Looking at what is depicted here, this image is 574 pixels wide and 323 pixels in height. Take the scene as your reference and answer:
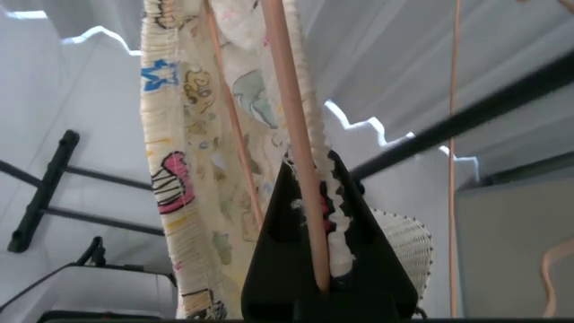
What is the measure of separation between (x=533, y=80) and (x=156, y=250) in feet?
3.459

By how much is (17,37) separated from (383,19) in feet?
4.206

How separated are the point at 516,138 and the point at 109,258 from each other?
164.0 cm

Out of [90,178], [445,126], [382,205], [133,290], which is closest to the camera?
[445,126]

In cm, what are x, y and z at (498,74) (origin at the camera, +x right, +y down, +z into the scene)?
(68.2, -27.1, 90.0)

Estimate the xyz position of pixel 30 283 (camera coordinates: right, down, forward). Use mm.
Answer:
(-762, 374, 866)

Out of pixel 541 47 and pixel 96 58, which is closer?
pixel 541 47

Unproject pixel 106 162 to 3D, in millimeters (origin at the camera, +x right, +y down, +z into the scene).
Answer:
(-623, 10, 1017)

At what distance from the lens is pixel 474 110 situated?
24.5 centimetres

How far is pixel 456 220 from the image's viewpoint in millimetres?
1391

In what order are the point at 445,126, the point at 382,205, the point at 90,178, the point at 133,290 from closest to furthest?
the point at 445,126 < the point at 133,290 < the point at 90,178 < the point at 382,205

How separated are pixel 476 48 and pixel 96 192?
1.291m

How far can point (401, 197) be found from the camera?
131.7 centimetres

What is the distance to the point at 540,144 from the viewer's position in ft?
3.949

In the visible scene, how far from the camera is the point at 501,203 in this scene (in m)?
1.203

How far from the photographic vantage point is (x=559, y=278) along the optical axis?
3.244 ft

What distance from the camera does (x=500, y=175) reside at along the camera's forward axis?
53.44 inches

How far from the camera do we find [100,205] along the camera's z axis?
0.974 m

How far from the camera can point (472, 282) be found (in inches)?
48.70

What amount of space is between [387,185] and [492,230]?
47.2 cm

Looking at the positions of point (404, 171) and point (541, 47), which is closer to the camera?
point (541, 47)

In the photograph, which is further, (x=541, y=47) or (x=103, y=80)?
(x=103, y=80)

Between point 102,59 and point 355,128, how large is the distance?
1090mm
